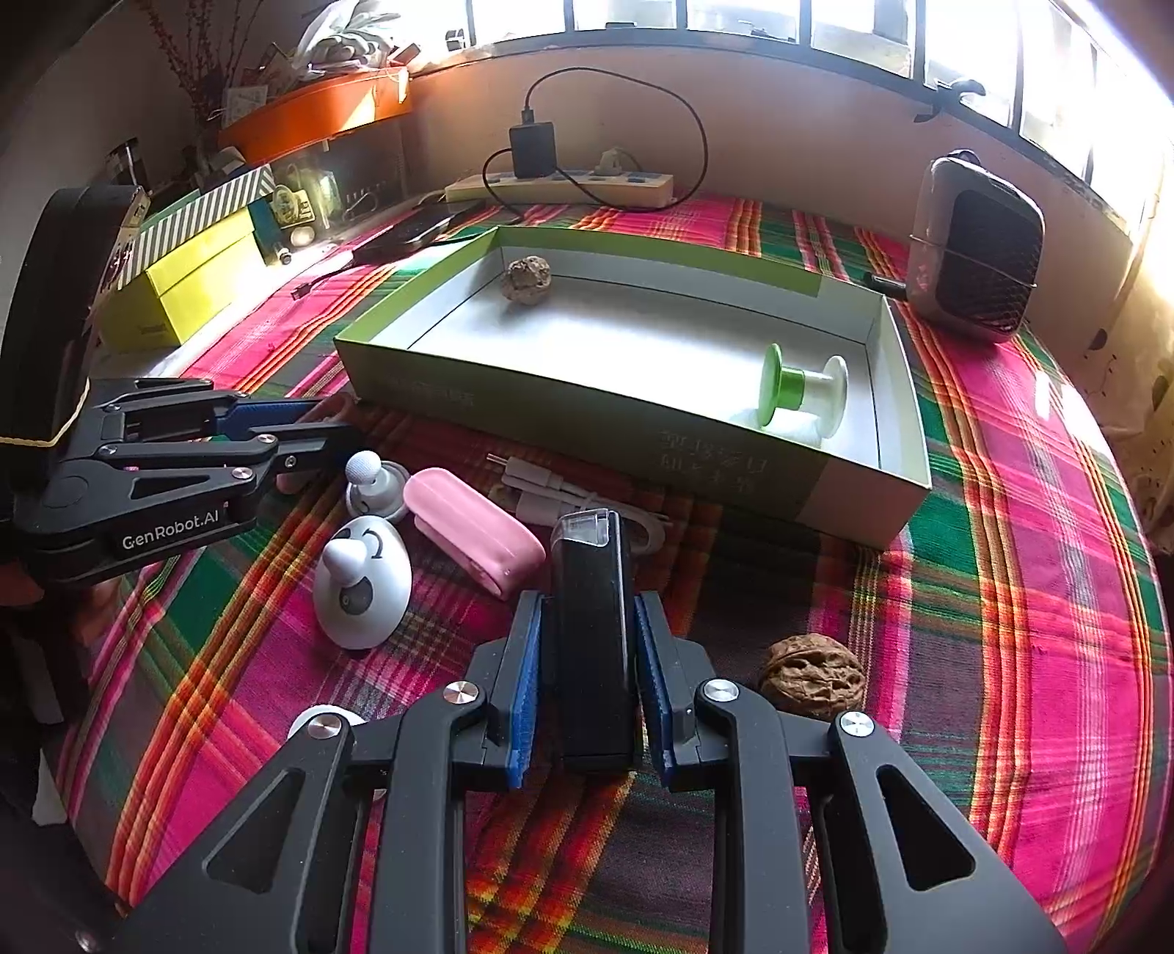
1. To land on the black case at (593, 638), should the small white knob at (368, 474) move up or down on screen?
down
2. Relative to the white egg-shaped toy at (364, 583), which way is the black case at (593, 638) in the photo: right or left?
right
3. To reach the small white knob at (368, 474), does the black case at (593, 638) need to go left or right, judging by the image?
left
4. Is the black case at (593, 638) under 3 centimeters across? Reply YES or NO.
YES
